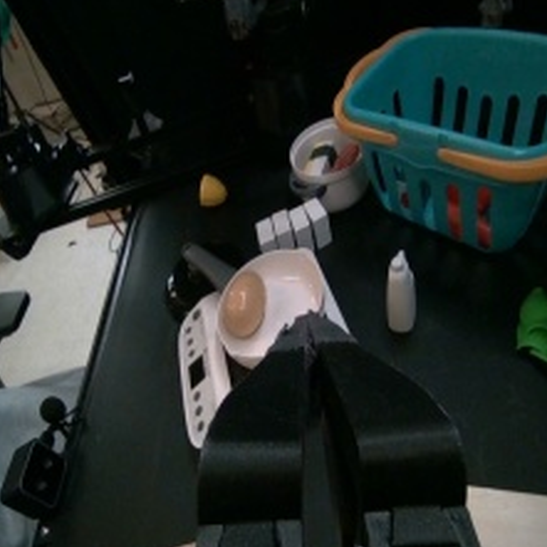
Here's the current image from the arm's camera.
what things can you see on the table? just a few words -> basket, pot, pan, egg-shaped object, bottle, white blocks
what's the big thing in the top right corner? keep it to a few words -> teal basket with orange handles
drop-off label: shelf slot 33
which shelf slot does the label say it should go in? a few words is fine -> shelf slot 33
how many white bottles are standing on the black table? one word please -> one
Quick one: depth of the egg at pixel (246, 298)? [cm] Leave out the unit. -> 38.8
